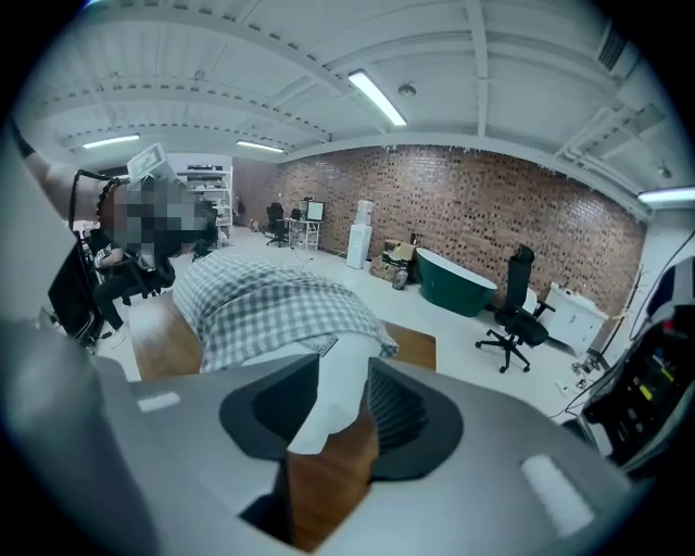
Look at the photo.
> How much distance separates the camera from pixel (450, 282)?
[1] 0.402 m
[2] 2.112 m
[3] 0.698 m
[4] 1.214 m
2
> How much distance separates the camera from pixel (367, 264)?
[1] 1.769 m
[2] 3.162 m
2
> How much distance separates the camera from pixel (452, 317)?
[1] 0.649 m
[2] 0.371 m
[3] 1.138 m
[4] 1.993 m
4
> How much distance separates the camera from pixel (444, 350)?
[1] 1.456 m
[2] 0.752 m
1
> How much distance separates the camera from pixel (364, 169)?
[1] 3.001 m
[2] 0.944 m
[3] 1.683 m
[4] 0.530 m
1
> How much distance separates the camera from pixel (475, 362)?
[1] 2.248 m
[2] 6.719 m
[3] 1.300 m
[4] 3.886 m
3
